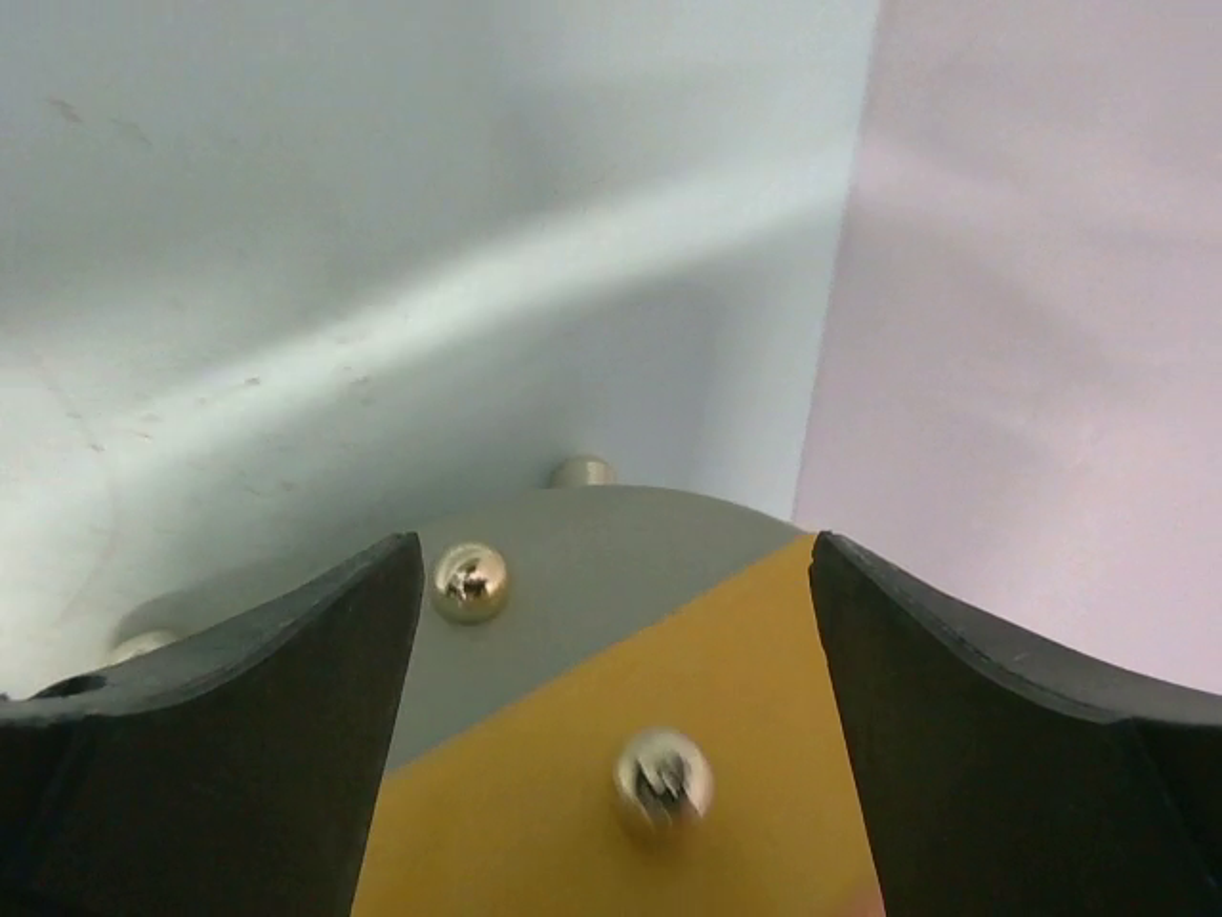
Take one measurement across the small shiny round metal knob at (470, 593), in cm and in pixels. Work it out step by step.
Real size ≈ 2.3 cm
Edge pixels: (470, 543), (470, 623)
Size in pixels = 623 − 543 = 80 px
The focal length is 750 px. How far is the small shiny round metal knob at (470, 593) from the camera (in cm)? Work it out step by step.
Depth = focal length × real size ÷ size in pixels = 750 × 2.3 ÷ 80 = 21.6 cm
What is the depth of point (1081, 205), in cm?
26.1
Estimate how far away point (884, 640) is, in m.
0.106
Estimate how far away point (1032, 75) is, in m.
0.256
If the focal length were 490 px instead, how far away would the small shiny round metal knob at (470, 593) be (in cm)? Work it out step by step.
Depth = focal length × real size ÷ size in pixels = 490 × 2.3 ÷ 80 = 14.1 cm
